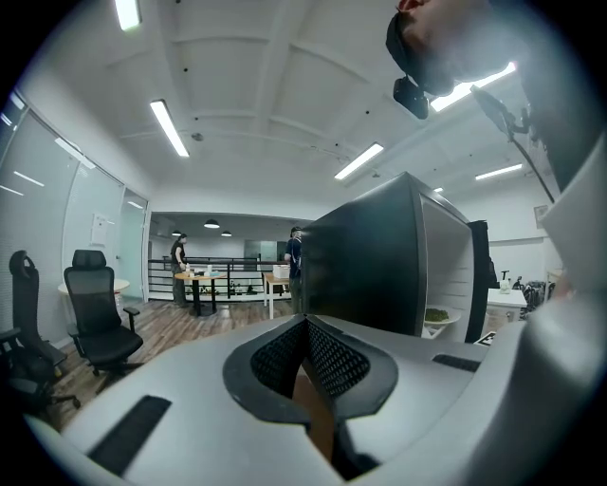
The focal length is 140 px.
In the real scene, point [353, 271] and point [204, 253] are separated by 5.0m, point to point.
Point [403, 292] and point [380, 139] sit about 3.6m from each other.
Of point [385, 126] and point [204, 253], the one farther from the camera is point [204, 253].
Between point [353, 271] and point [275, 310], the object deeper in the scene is point [275, 310].
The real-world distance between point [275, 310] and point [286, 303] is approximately 0.6m.
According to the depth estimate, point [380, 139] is 2.4m from the camera.
